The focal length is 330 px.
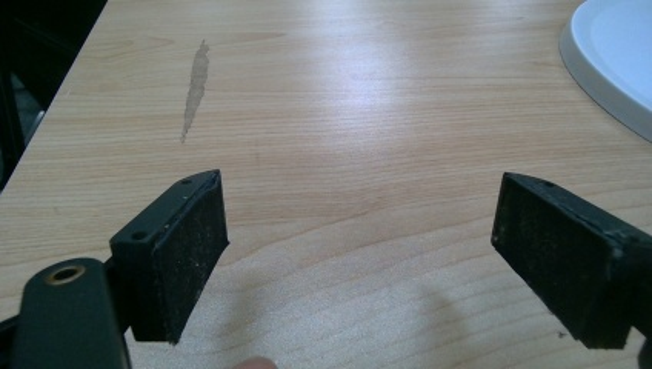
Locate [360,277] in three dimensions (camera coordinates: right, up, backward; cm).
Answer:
(1.2, -3.3, -11.9)

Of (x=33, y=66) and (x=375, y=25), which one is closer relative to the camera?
(x=375, y=25)

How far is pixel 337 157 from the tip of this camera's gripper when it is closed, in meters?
0.046

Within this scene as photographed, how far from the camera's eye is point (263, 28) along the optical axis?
0.228m

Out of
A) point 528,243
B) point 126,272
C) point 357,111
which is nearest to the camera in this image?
point 126,272

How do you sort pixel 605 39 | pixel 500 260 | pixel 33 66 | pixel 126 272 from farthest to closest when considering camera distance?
1. pixel 33 66
2. pixel 605 39
3. pixel 500 260
4. pixel 126 272

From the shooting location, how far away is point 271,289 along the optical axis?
0.381 feet

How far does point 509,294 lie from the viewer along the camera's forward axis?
0.380 ft

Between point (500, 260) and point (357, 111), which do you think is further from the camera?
point (357, 111)

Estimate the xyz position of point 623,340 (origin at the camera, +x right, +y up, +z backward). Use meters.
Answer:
(0.060, -0.031, -0.067)

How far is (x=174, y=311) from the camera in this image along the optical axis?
68 mm

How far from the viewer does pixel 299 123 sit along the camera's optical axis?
0.554ft

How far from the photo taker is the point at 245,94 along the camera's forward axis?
18.3cm

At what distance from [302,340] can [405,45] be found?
18.9 cm

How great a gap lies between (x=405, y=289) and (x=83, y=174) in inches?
5.67

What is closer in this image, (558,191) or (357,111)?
(558,191)

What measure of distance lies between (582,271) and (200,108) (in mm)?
170

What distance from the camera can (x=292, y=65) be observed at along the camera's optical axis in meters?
0.201

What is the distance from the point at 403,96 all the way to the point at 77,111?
0.567 feet

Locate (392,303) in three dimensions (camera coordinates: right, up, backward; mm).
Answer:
(23, -41, -114)

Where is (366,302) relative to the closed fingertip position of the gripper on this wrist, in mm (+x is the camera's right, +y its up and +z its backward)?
(4, -38, -2)

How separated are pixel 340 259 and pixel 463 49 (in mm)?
169

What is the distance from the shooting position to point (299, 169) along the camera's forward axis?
5.89 inches

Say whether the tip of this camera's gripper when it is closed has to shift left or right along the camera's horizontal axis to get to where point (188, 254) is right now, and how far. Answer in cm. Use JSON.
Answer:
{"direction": "left", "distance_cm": 4.0}

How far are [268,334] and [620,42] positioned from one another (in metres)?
0.265

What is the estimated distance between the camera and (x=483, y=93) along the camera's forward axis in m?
0.187

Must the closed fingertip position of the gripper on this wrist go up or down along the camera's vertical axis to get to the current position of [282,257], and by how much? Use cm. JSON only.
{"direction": "down", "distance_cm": 2.5}
